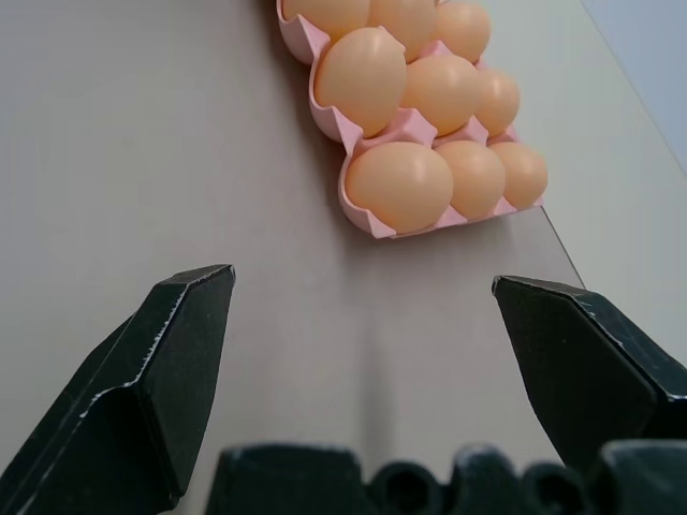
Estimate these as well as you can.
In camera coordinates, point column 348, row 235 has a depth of 198 mm.
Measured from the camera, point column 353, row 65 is 177 mm away.
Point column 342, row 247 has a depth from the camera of 192 mm.
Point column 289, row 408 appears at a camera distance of 146 mm.
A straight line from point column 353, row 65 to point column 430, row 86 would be 48 mm long.
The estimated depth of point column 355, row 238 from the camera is 199 mm.
